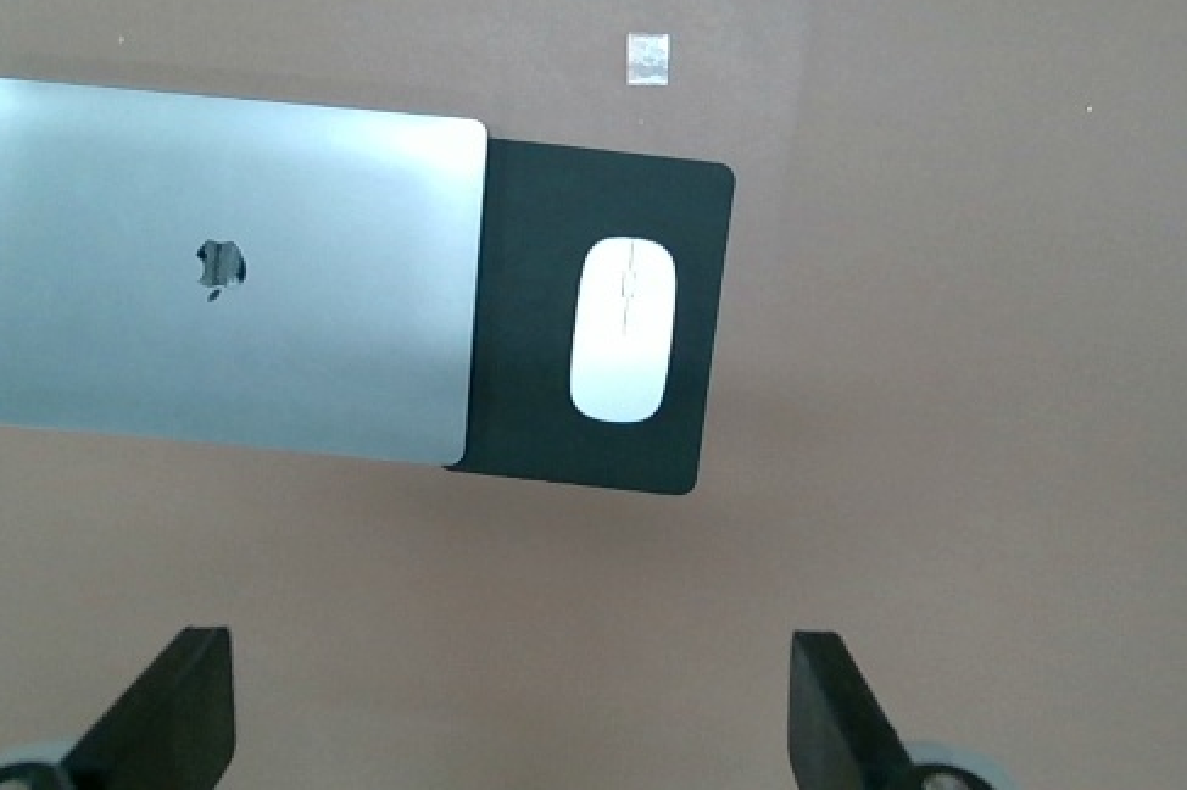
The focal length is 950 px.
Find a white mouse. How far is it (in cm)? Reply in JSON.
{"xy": [622, 340], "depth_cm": 58.0}
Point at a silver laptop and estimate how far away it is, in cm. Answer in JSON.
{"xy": [232, 271], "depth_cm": 56.8}
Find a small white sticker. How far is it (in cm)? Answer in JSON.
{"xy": [644, 47], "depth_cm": 55.8}
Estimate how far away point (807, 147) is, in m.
0.564
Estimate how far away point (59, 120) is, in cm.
55.8
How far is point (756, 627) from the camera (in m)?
0.603
